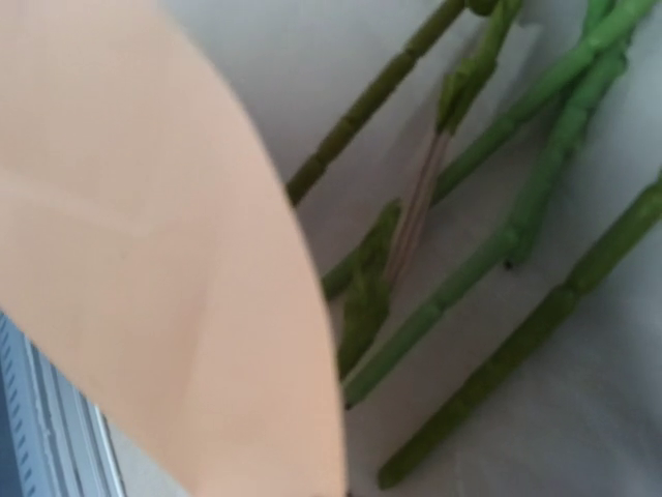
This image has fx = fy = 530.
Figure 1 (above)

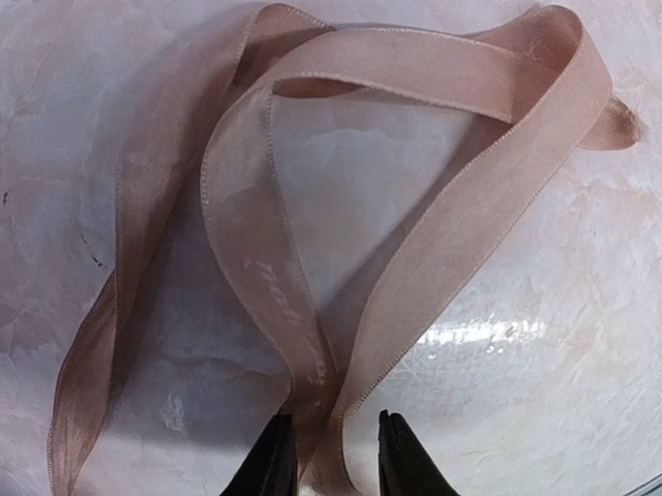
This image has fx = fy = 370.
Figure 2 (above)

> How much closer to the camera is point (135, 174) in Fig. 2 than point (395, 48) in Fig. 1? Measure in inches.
2.0 inches
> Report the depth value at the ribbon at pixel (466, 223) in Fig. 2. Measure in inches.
4.0 inches
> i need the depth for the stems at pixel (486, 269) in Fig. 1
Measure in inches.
4.4 inches
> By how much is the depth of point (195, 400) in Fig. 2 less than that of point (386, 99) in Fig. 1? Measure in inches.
1.4 inches
